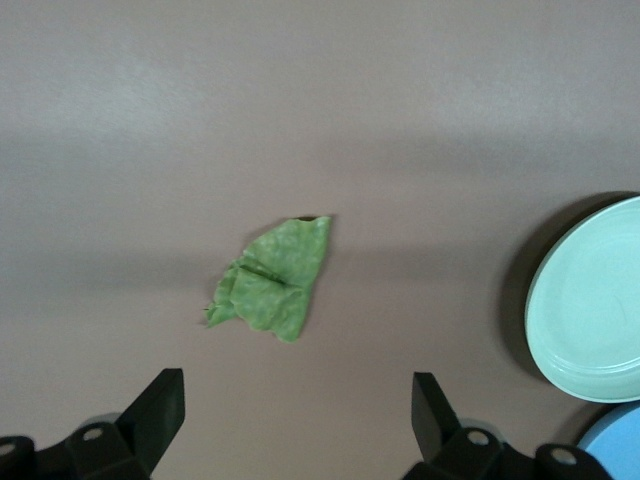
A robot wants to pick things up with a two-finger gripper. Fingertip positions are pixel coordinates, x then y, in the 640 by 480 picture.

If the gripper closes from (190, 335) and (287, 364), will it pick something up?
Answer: No

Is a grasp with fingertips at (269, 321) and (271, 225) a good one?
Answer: No

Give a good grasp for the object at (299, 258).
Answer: [[217, 262], [321, 287]]

